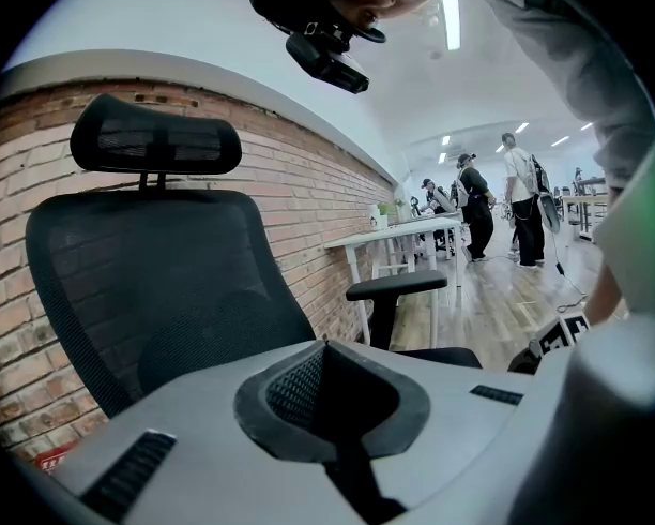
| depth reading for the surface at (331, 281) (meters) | 0.95 |
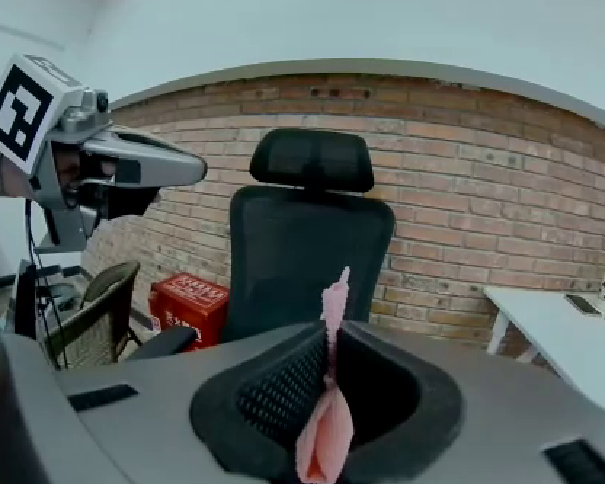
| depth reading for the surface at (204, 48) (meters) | 0.74 |
